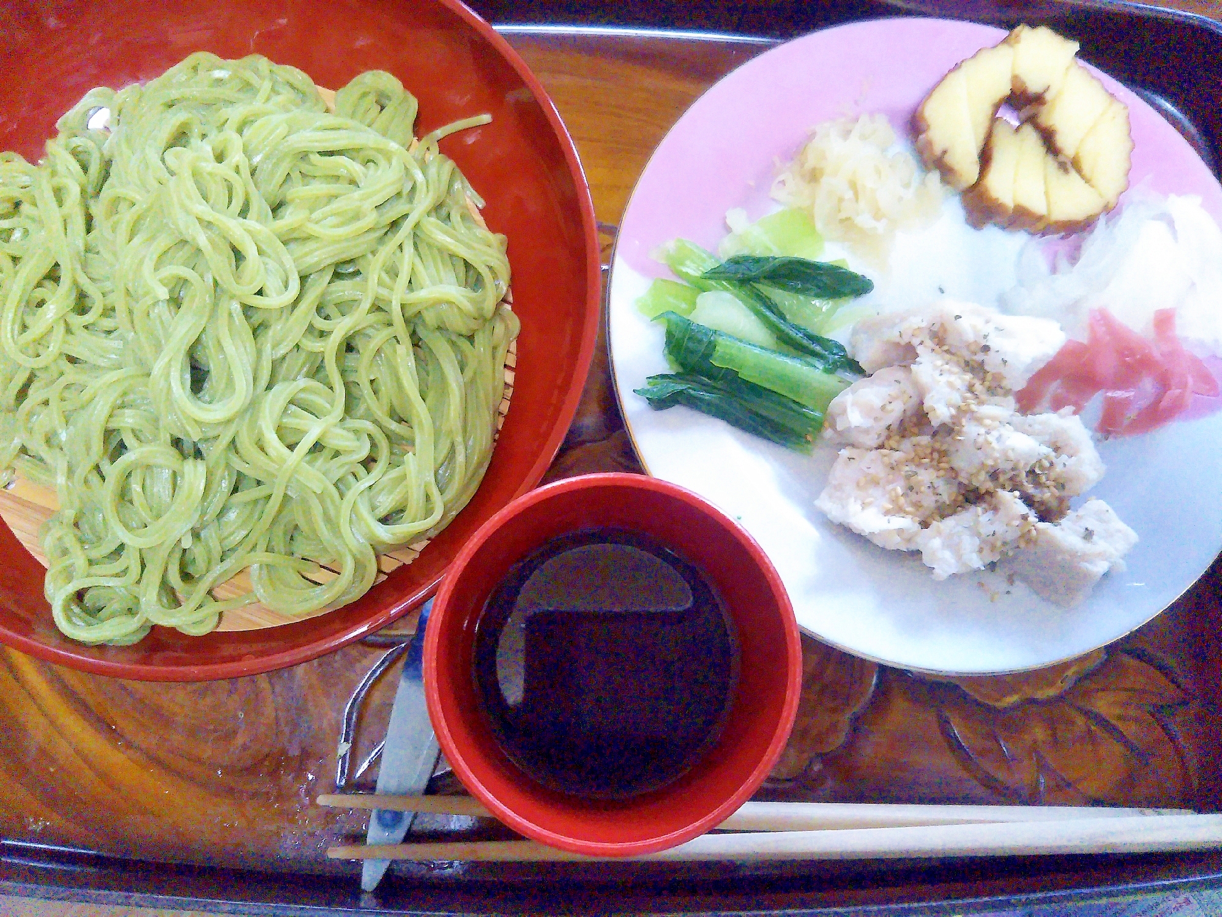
(1) Between the sliced round food item at column 1031, row 150 and the red lacquer cup at column 747, row 706, what's the distance?
A. 9.6 centimetres B. 18.4 centimetres C. 5.0 centimetres
Solution: B
(2) Measure the green leafy vegetable at column 759, row 305 for me, longest side.
A. 4.0 centimetres B. 6.4 centimetres
Solution: B
(3) For a 15 centimetres opening, is the red lacquer cup narrow enough?
A. Yes B. No
Solution: A
(4) Any idea how far the chicken breast piece at column 959, row 340 is from the wooden chopstick at column 801, row 812?
A. 12.4 centimetres B. 26.8 centimetres C. 58.1 centimetres D. 5.7 centimetres
Solution: A
(5) What would you say the width of the wooden chopstick at column 801, row 812 is?
Solution: 0.6 centimetres
(6) I'm about to grab the sliced round food item. How wide is it?
A. 5.9 centimetres B. 2.8 centimetres
Solution: A
